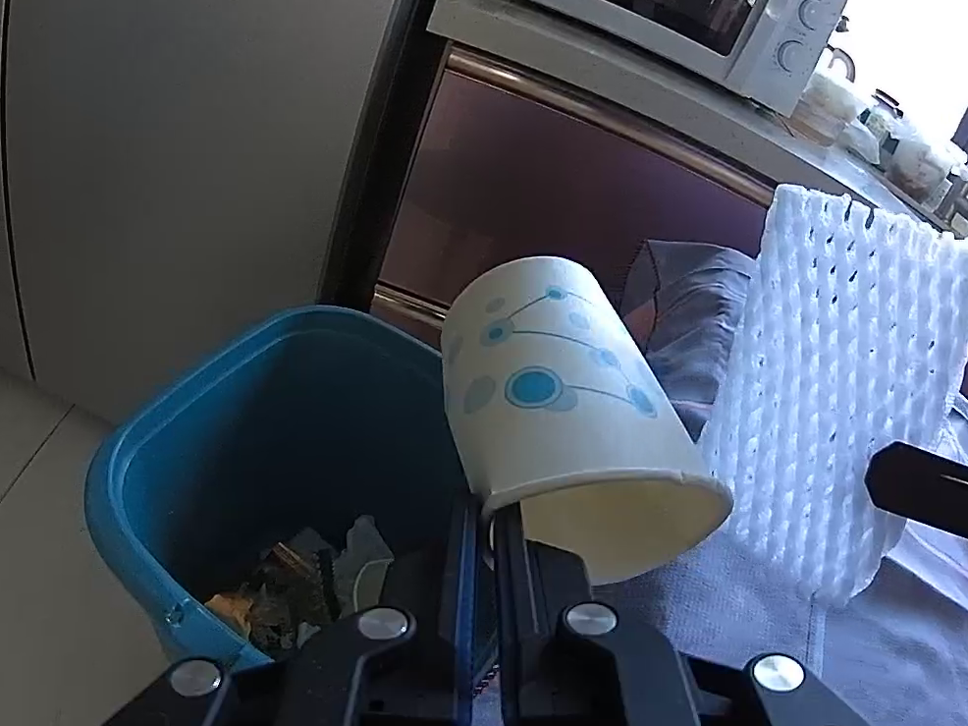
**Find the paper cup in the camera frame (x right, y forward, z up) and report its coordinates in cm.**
[1.8, 12.6, -1.6]

